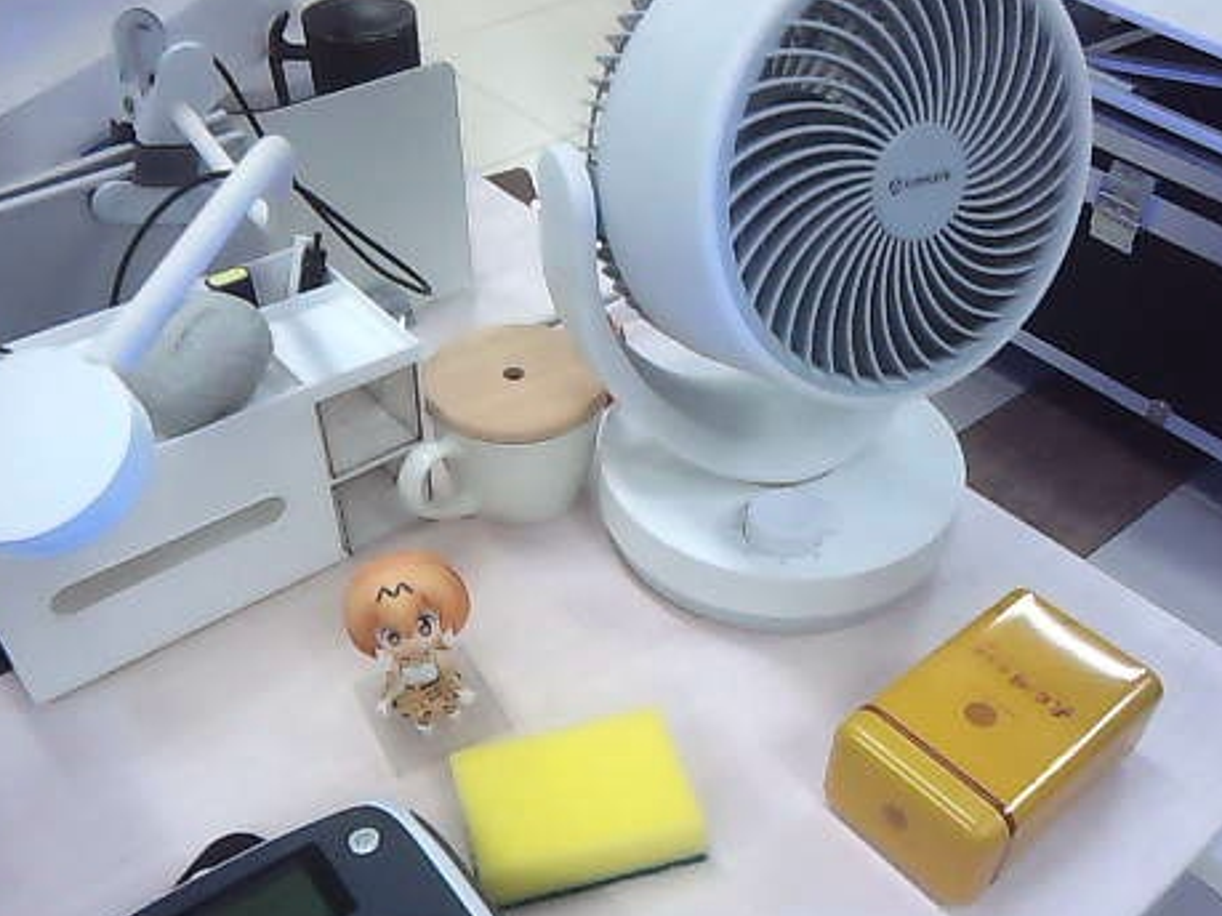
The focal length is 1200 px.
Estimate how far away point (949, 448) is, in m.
0.682
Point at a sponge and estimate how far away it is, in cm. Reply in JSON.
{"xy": [584, 805], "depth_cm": 53.1}
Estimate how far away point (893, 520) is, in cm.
63.9
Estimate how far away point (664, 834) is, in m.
0.525
